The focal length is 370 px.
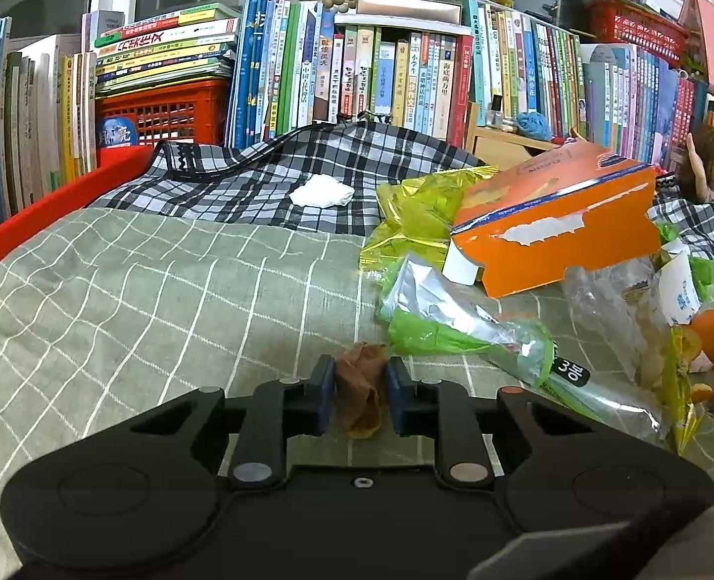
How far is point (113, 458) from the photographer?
56mm

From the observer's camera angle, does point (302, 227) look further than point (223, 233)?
Yes

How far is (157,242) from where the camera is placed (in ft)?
0.88

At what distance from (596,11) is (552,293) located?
664 millimetres

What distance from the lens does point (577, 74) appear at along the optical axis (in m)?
0.48

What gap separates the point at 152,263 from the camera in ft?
0.77

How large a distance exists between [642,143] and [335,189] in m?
0.60

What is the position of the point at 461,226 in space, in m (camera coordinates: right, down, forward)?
(0.069, -0.042, 0.236)

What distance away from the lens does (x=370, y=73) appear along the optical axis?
1.603 feet

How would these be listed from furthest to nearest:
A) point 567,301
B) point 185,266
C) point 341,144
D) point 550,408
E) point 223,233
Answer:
point 341,144 → point 223,233 → point 185,266 → point 567,301 → point 550,408

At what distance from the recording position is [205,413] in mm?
80

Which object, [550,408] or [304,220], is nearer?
[550,408]

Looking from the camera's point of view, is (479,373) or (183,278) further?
(183,278)

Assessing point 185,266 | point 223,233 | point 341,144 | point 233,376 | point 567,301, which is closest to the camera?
point 233,376

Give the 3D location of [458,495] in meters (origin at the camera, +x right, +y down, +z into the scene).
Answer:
(0.017, 0.035, 0.054)

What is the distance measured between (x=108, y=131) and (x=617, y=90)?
85.0 centimetres

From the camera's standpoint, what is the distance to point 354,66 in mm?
482

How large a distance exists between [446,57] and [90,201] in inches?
20.30

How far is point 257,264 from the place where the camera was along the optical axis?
23.3 cm

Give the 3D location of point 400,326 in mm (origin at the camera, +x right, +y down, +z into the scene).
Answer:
(21, 18, 179)

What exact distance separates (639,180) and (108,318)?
329 millimetres

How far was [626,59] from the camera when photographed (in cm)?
41.4

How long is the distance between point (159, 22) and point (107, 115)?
0.17m
